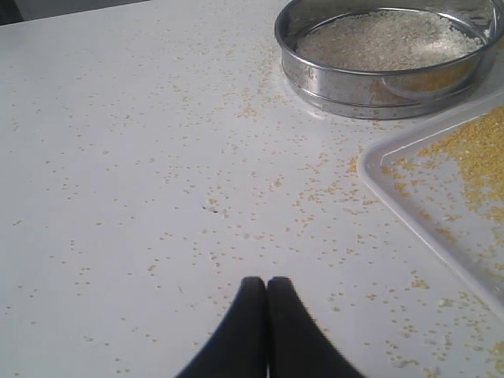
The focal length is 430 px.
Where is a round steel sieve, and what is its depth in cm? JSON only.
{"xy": [392, 55], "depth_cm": 42.7}
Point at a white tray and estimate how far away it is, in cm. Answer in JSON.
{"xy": [393, 173], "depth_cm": 32.4}
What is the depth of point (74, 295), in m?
0.288
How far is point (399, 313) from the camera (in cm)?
24.9
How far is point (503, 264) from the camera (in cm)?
25.9
